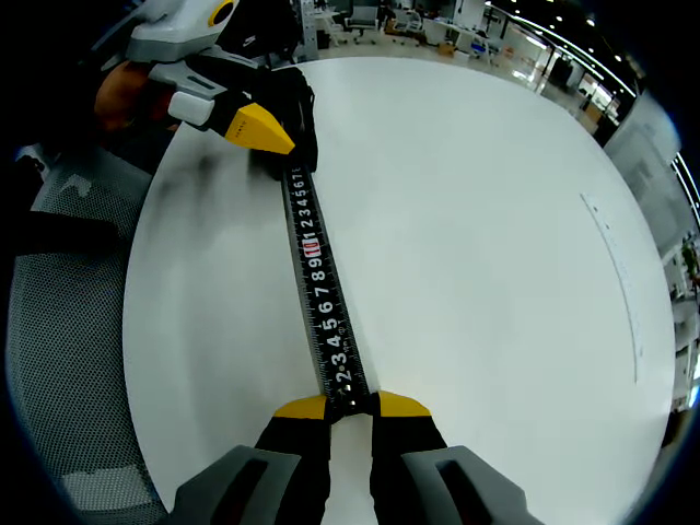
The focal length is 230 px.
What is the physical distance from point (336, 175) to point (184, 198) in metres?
0.157

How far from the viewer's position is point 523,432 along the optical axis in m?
0.111

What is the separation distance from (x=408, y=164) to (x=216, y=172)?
0.189 meters

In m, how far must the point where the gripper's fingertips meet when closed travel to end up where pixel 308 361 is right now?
0.034

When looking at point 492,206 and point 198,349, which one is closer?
point 198,349

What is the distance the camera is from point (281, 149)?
0.453ft

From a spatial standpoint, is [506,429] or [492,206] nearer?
[506,429]

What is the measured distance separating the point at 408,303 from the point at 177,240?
19.9cm

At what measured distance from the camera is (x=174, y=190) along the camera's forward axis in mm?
183

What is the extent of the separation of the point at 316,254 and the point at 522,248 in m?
0.169

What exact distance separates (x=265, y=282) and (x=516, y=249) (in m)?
0.199

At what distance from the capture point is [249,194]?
17.5cm

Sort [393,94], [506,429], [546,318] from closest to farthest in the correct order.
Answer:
[506,429] < [546,318] < [393,94]

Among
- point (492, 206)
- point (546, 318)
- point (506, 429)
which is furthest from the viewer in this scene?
point (492, 206)

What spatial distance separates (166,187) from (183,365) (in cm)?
20.1

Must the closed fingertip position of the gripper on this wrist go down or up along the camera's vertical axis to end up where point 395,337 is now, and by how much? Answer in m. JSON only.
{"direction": "up", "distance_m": 0.026}

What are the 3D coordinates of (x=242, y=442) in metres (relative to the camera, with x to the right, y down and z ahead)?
(-0.073, 0.107, 0.112)

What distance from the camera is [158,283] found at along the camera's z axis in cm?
14.8

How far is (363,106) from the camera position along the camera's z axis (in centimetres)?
21.9

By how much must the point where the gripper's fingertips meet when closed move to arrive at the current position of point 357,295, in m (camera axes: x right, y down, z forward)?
(-0.002, -0.051, 0.020)

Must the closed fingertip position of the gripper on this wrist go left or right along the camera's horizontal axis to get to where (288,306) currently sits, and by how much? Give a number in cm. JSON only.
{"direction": "left", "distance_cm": 4.6}

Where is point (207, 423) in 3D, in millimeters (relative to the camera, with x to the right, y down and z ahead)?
(-102, 100, 114)

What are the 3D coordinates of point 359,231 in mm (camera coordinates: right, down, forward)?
(4, -34, 161)

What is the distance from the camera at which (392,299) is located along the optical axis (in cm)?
14.5

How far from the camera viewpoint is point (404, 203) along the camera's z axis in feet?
0.557

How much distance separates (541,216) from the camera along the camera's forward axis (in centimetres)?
17.4
